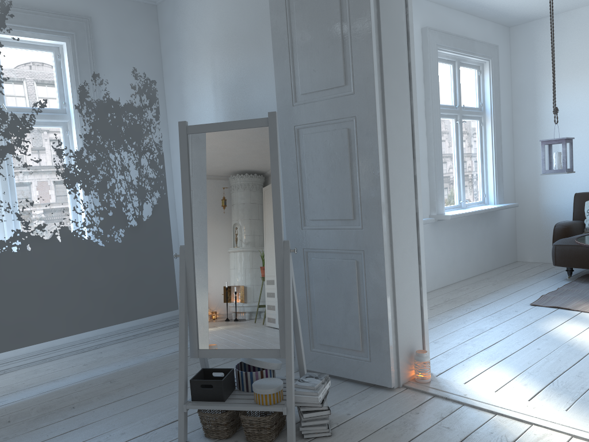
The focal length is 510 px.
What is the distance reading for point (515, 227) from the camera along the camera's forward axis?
20.6ft

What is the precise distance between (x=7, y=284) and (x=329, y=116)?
7.14ft

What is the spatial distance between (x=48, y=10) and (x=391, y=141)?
274cm

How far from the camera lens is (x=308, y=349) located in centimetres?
309

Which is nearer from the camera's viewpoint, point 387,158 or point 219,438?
point 219,438

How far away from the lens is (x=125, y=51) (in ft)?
13.5

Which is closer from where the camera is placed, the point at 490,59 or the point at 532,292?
the point at 532,292

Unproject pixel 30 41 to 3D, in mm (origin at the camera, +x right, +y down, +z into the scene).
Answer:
(-1916, -1370, 3706)

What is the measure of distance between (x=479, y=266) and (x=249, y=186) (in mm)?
4046

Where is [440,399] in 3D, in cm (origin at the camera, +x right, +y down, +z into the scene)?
(75, 87, 263)

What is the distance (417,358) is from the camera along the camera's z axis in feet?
9.22

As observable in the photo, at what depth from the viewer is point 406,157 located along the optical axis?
2804 millimetres

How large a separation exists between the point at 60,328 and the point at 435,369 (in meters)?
2.38

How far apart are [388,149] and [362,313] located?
902 millimetres

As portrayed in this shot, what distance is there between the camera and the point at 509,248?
6167 mm

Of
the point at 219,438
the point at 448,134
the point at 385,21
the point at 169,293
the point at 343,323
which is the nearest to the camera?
the point at 219,438

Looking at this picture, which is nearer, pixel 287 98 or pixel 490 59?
pixel 287 98

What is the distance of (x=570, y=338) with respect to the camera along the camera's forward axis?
11.2 ft

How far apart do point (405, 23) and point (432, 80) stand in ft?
7.26

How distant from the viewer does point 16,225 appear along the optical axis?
369 cm

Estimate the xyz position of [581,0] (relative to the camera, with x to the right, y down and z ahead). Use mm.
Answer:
(2967, -2369, 5266)

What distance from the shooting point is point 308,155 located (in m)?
2.92

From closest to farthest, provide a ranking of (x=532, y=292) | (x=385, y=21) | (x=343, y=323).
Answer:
(x=385, y=21)
(x=343, y=323)
(x=532, y=292)
